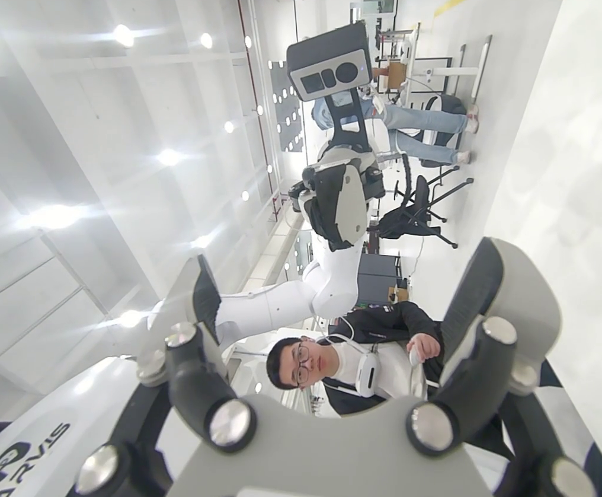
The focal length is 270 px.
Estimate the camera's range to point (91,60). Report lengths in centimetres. around 332.2 cm
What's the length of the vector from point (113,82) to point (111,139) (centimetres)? around 70.9 cm
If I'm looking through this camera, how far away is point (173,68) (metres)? around 4.181 m
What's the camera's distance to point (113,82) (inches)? around 139.9 in
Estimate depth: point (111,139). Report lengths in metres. around 3.595 m
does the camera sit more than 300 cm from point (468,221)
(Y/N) N
